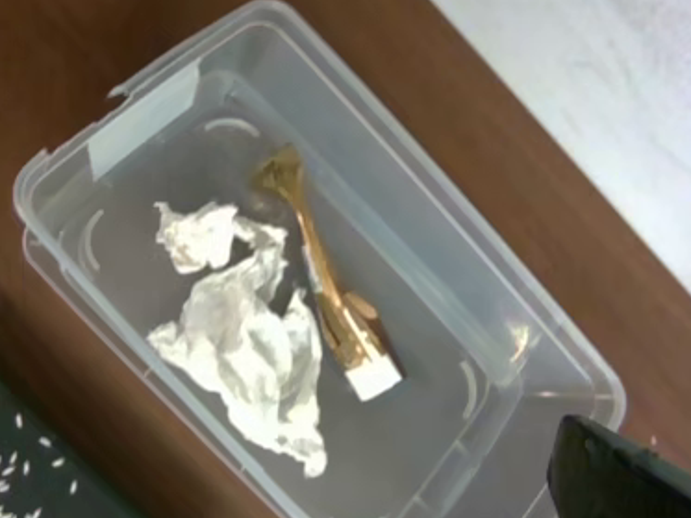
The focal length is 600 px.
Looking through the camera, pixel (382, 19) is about 48.2 cm away.
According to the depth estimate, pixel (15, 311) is 34.0 cm from the camera.
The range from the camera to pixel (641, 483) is 8.0 cm.
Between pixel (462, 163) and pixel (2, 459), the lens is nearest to pixel (2, 459).
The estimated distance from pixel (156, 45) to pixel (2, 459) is 28.4 cm.
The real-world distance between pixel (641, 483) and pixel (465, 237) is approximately 30.1 cm.
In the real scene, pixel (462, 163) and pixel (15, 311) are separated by 34.0 cm, point to point.
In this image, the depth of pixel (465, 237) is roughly 37.6 cm.
